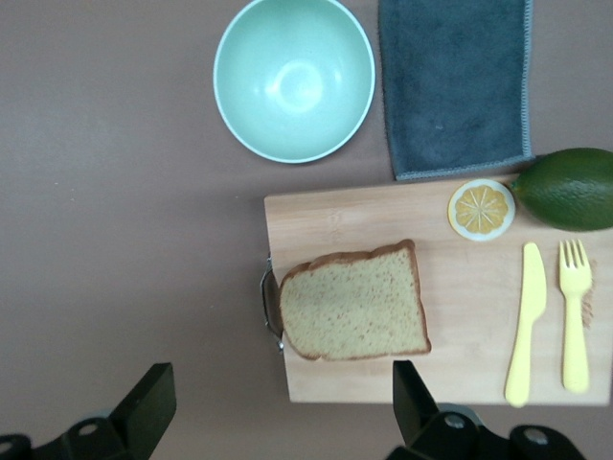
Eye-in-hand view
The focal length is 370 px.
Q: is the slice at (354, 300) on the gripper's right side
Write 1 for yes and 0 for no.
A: 1
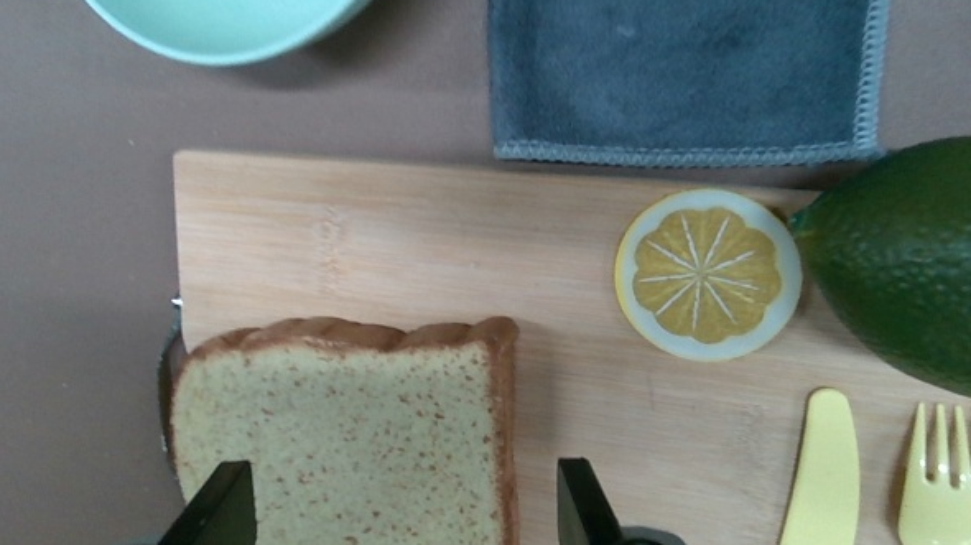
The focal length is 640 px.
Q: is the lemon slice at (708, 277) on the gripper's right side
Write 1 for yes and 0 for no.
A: 1
